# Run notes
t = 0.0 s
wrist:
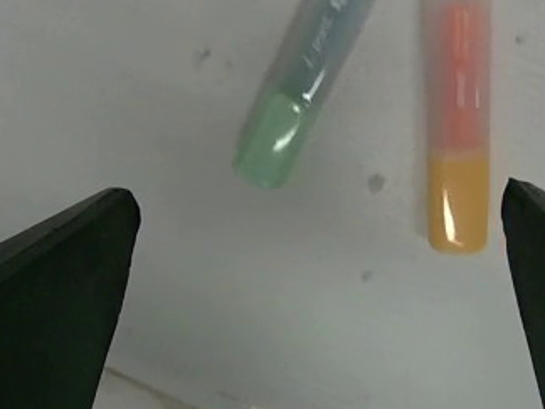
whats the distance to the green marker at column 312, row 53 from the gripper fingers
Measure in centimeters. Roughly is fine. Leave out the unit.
12
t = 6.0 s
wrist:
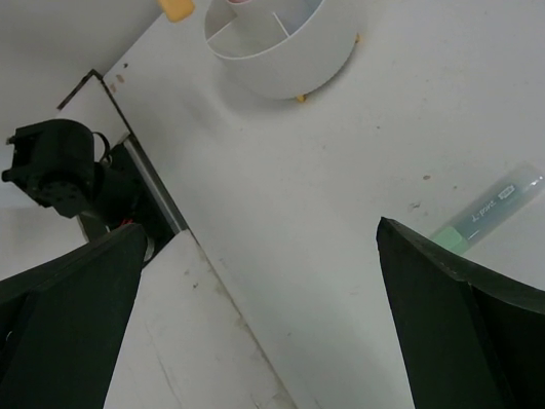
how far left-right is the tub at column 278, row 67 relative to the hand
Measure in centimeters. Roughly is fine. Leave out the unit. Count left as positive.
-1
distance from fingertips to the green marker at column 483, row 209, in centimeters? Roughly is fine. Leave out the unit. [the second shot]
22
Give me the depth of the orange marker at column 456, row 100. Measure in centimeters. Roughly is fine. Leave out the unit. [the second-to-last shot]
26
